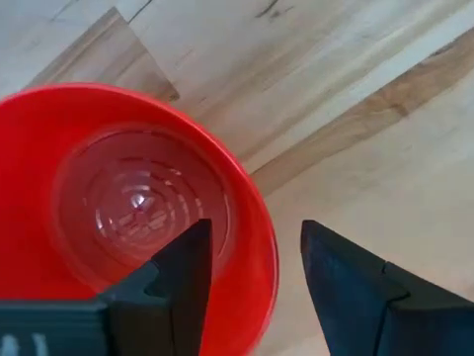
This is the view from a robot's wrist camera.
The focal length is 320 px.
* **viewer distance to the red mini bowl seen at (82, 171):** 14.6 cm
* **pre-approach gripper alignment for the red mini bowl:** Left: 7.9 cm, up: 1.0 cm
